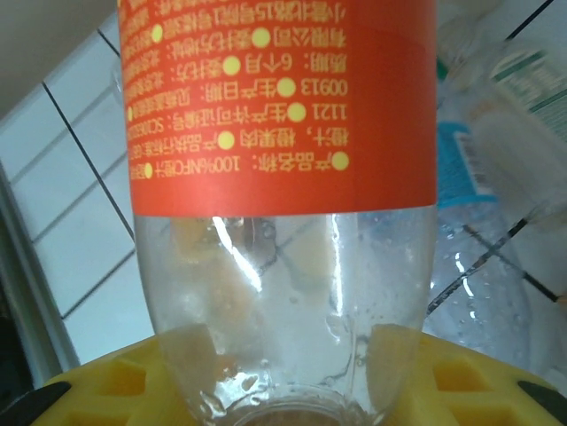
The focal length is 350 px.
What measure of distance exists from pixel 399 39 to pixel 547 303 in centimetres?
20.8

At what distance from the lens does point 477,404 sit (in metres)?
0.057

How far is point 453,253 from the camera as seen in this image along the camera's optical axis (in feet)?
0.748

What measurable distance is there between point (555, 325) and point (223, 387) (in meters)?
0.213

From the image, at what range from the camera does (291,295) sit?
62 mm

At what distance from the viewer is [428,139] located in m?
0.069

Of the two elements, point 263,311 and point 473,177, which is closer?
point 263,311

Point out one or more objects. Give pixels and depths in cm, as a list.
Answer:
- orange label (284, 133): 5.7 cm

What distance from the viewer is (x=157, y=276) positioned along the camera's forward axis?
7.1 cm

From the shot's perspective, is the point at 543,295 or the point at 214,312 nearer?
the point at 214,312

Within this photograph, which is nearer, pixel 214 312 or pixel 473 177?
pixel 214 312

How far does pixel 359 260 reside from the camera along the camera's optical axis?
0.064 metres

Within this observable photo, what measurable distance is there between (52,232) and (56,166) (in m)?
0.082

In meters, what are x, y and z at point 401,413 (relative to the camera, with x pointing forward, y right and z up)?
(0.063, 0.022, -0.036)

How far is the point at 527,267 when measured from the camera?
0.694 ft

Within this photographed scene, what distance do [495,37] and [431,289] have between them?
203mm

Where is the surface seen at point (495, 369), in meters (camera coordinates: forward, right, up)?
(0.066, 0.041, -0.029)

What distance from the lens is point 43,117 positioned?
16.95 inches
